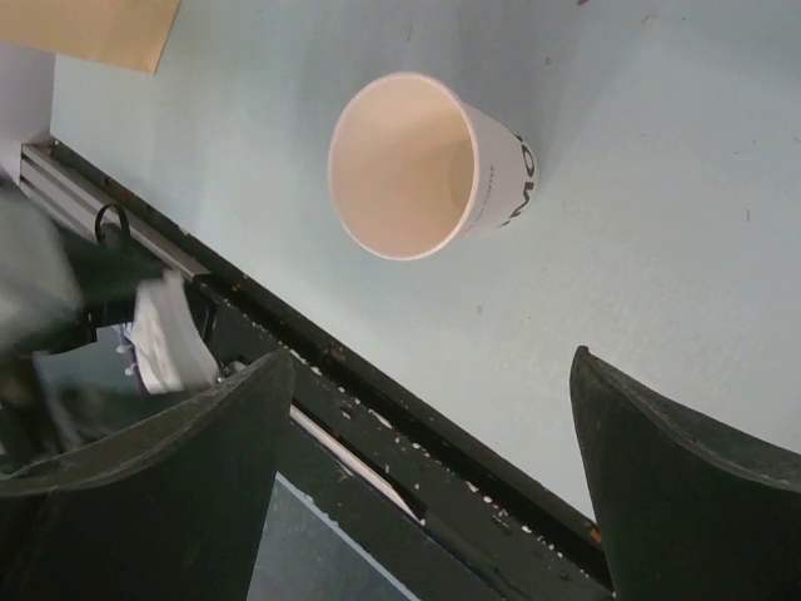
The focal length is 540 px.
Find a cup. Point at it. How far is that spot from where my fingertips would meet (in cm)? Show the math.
Where the fingertips would meet: at (429, 362), depth ≈ 14.9 cm
Cup: at (432, 169), depth ≈ 34.2 cm
Forward = object depth − fingertip depth = 34.2 − 14.9 = 19.3 cm
Right of the fingertips ≈ 0.0 cm
Down from the fingertips ≈ -10.0 cm
Straight-line distance = √(forward² + right² + down²) = √(19.3² + 0.0² + (-10.0)²) = 21.7 cm
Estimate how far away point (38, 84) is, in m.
0.662
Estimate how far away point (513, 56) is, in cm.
33.5
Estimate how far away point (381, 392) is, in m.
0.442
